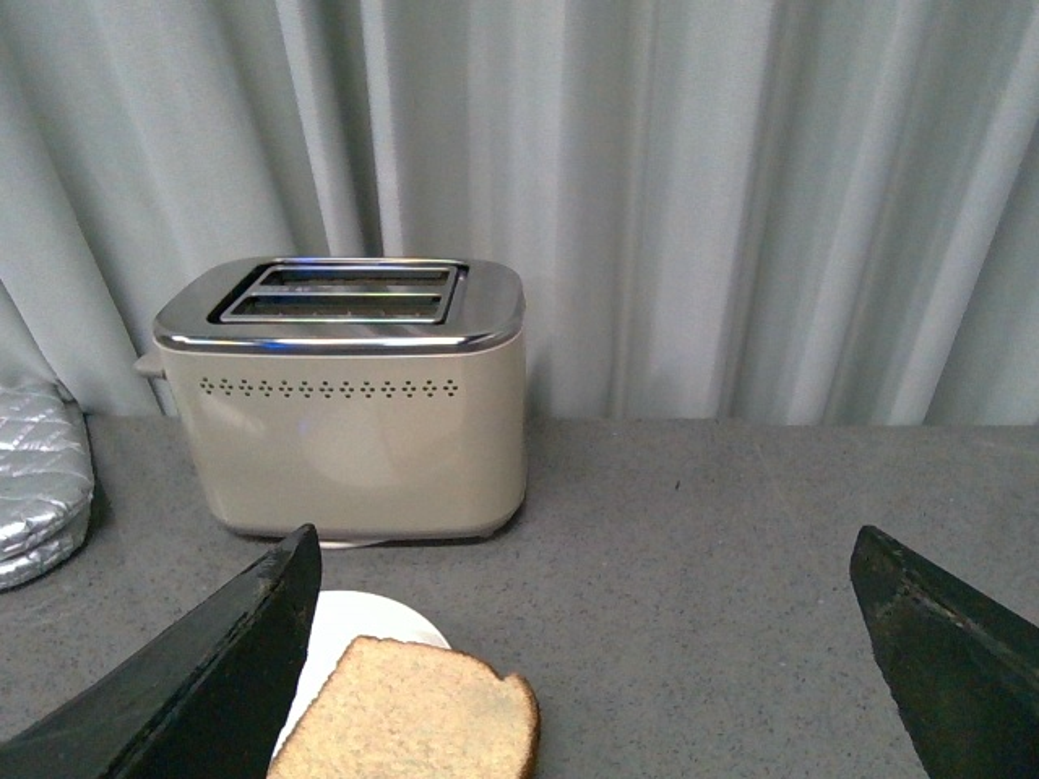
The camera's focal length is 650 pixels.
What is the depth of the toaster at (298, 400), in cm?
44.4
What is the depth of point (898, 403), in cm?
66.1
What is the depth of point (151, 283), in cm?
62.9
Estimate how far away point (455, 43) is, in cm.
52.1
